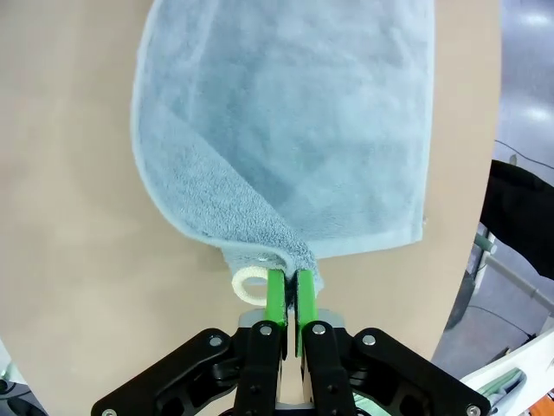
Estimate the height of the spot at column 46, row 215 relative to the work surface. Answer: Its height is 0 millimetres.
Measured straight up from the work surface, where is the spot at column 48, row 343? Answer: It's 0 millimetres up.
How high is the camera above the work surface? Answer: It's 249 millimetres up.
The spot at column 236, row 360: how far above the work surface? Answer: It's 174 millimetres up.
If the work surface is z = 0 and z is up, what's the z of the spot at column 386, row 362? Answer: Its height is 191 millimetres.
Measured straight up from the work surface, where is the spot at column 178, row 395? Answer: Its height is 186 millimetres.
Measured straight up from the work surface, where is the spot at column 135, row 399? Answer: Its height is 193 millimetres.
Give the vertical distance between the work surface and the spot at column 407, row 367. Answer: It's 196 millimetres up.
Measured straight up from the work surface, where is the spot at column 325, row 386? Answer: Its height is 196 millimetres.
